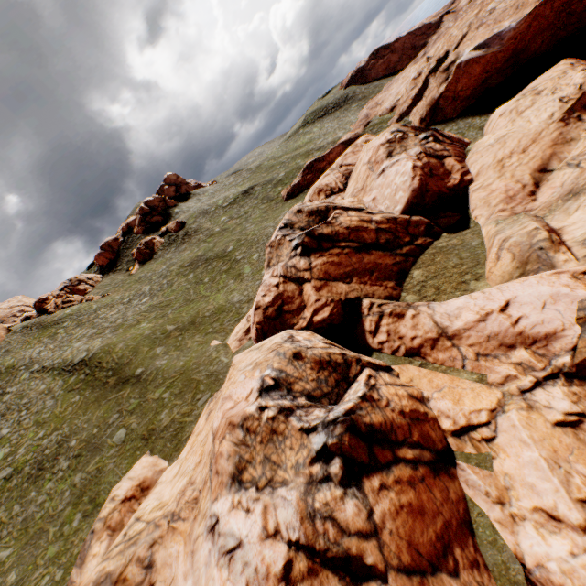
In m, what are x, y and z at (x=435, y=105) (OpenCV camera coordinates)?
(19.26, -25.32, 39.62)

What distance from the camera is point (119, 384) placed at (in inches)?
1141

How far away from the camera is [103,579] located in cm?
1348

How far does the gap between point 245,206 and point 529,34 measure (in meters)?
44.2

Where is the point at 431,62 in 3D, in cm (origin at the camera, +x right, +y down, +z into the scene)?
(2184, -3625, 4612)

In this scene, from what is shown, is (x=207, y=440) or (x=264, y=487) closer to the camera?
(x=264, y=487)

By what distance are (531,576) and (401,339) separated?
1074 centimetres

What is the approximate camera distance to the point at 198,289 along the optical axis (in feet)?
128

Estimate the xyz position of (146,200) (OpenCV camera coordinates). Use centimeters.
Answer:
(-3298, -2065, 6575)

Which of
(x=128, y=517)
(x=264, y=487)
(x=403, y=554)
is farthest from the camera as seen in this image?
(x=128, y=517)

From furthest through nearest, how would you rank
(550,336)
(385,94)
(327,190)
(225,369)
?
(385,94)
(327,190)
(225,369)
(550,336)

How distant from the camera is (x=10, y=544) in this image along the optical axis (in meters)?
20.4

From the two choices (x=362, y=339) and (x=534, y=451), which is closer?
(x=534, y=451)

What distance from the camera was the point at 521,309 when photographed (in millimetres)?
14523

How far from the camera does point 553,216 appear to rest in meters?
18.8

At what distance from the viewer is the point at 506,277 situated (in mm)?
17078

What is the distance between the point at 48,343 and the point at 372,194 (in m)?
48.1

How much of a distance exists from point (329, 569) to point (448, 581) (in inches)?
150

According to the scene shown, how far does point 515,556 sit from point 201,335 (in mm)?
26561

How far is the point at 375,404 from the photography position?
12.9 meters

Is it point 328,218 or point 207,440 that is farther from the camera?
point 328,218

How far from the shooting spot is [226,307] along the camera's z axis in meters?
31.8

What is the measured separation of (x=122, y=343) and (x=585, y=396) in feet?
124
